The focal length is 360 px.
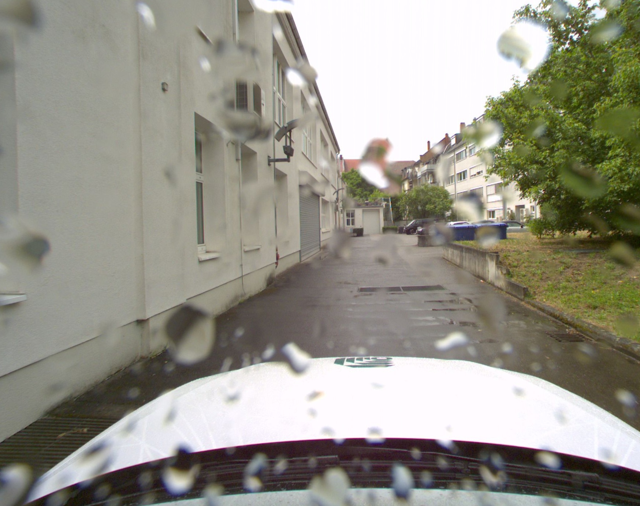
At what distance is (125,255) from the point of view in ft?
13.6

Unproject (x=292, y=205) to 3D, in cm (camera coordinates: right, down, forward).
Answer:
(-99, -178, 1347)

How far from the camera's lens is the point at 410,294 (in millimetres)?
8157

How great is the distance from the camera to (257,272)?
870cm

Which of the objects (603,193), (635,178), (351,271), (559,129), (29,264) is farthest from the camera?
(351,271)

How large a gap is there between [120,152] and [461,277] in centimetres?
853

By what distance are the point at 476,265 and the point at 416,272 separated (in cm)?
202

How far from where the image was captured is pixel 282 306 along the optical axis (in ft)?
24.7

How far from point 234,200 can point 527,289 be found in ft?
20.0

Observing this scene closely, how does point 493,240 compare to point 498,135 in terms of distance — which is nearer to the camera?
point 498,135

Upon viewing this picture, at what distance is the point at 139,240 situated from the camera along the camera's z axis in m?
4.33

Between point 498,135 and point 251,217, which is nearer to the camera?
point 251,217

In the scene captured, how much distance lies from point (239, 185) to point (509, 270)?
6.15m

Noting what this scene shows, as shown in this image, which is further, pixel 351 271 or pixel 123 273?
pixel 351 271

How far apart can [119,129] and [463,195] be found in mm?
53484

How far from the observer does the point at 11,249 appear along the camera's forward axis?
120 inches

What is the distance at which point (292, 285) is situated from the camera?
10014 millimetres

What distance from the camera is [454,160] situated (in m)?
53.6

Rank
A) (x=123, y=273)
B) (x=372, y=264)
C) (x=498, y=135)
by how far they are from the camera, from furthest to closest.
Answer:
1. (x=372, y=264)
2. (x=498, y=135)
3. (x=123, y=273)

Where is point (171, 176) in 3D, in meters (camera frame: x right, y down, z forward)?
(-1.92, -1.00, 4.82)

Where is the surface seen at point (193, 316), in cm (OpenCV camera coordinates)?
(-186, 91, 566)

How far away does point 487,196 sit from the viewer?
43082mm

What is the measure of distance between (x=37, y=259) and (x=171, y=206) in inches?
73.5
